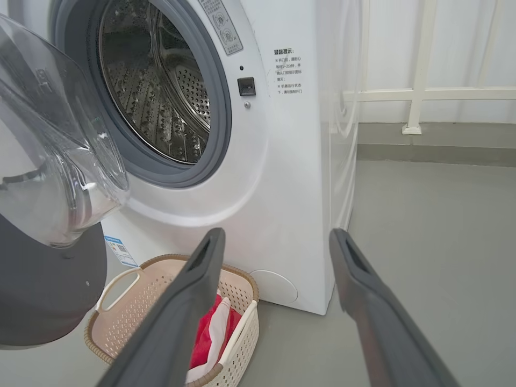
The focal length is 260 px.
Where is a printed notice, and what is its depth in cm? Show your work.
Pixel: (286, 59)
Endpoints: (274, 72), (302, 70)
Size in pixels = √((302 − 274)² + (72 − 70)²) = 28 px
True size ≈ 3.3 cm
Depth = focal length × true size / size in pixels = 260 × 3.3 / 28 = 30.6 cm
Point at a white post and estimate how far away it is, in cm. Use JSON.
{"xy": [410, 129], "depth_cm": 107.9}
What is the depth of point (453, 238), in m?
0.700
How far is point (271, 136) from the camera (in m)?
0.358
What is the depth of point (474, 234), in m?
0.705
